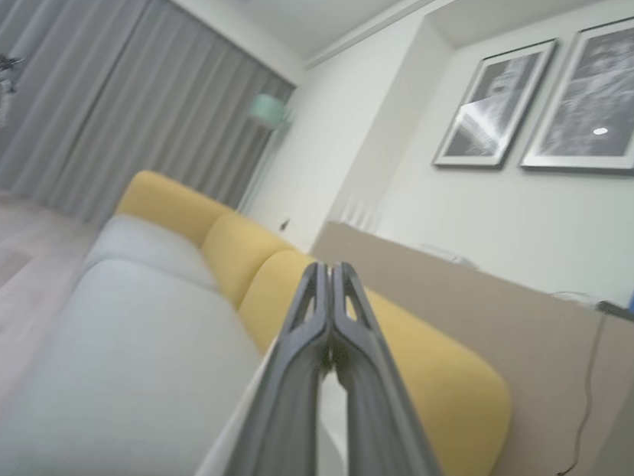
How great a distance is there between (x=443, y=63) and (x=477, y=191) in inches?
40.80

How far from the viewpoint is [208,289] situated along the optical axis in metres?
1.670

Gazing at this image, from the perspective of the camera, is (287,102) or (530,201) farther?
(287,102)

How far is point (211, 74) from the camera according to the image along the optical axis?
11.442 feet

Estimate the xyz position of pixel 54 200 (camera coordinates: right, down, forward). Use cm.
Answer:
(-219.8, -31.1, 314.8)

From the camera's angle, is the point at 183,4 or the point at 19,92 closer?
the point at 19,92

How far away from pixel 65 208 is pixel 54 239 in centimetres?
88.8

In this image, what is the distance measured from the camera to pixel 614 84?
4.014ft

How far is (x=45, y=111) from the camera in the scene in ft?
9.859

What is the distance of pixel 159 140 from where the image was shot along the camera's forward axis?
3404 millimetres

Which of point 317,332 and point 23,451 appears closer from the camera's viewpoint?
point 317,332

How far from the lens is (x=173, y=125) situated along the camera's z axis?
3432 mm

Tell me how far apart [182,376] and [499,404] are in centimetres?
68.0

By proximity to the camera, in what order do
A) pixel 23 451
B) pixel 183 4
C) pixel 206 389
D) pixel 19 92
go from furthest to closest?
1. pixel 183 4
2. pixel 19 92
3. pixel 206 389
4. pixel 23 451

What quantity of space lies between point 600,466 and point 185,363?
0.882 m

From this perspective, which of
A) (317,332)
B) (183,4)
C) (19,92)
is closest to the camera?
(317,332)

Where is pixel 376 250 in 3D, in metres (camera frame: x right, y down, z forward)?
(0.252, 0.054, 1.578)

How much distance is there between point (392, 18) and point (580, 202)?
1814 mm

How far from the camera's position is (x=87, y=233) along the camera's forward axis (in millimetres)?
2923

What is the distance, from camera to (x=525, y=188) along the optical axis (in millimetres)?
1401

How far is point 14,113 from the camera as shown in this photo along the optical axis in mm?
2920

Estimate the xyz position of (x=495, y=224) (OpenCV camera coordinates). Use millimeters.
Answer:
(696, -52, 1445)

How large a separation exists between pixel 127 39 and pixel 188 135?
2.955ft
